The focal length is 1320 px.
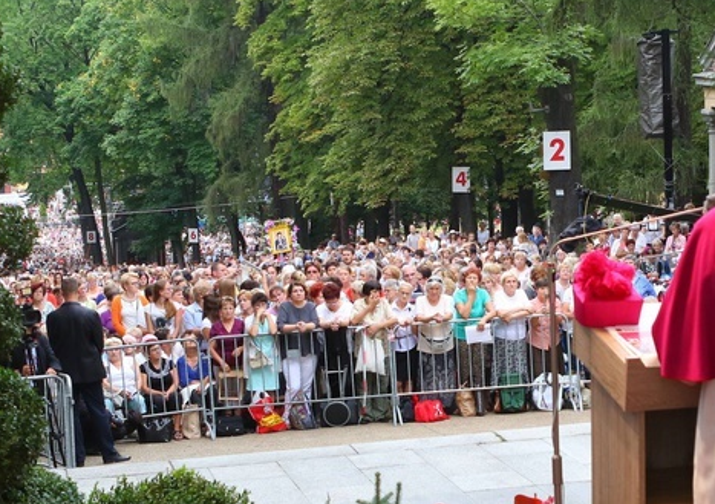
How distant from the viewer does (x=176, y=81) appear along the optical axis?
160ft

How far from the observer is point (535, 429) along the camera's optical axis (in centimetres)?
1218

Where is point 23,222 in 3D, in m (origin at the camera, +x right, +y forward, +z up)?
(-1.47, 5.87, 0.13)

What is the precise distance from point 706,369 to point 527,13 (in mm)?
26082

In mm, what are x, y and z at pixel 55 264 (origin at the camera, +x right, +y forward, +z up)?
(-16801, 74453, -668)

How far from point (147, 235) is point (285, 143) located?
1819 centimetres

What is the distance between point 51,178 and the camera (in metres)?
64.6

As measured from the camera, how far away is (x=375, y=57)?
1379 inches

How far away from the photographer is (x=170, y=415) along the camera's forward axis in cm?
1459

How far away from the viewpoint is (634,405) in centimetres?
462

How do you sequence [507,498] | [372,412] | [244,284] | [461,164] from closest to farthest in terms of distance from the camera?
[507,498], [372,412], [244,284], [461,164]

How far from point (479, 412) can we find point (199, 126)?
3920 cm

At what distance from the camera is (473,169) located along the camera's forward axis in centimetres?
3748

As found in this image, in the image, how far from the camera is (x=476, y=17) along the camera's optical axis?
97.1ft

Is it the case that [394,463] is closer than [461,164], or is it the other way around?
[394,463]

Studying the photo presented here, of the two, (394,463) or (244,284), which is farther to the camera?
(244,284)

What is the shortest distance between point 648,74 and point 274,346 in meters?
5.72

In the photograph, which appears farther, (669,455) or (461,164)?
(461,164)

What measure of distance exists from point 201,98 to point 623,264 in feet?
150

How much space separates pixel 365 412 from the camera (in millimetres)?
14828

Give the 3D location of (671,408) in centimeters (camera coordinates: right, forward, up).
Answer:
(114, 473, -57)

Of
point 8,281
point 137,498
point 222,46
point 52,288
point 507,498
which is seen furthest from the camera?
point 222,46

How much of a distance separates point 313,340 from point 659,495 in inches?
396
